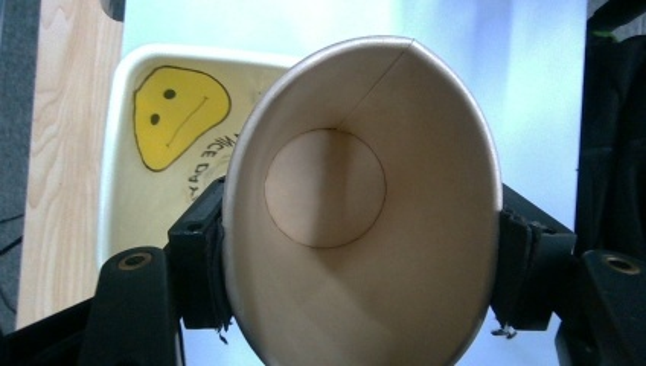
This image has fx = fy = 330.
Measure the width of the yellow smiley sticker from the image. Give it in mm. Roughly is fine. 67
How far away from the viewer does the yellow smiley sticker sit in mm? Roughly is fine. 237
